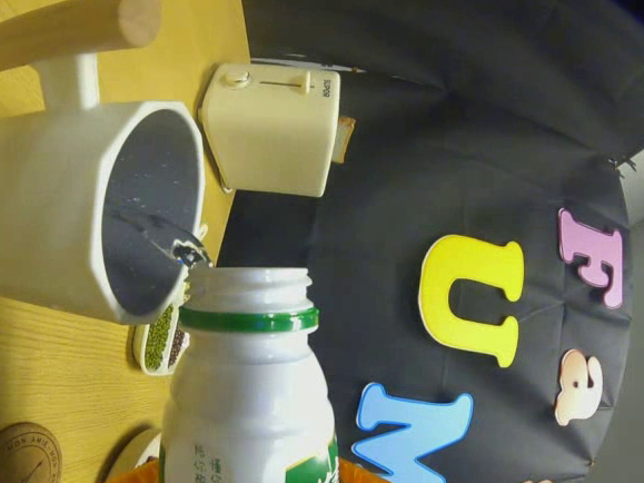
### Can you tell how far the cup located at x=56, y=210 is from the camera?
around 7.1 cm

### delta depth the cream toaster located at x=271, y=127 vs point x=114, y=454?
around 16.6 cm

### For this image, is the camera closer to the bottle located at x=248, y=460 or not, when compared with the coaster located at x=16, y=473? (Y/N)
Y

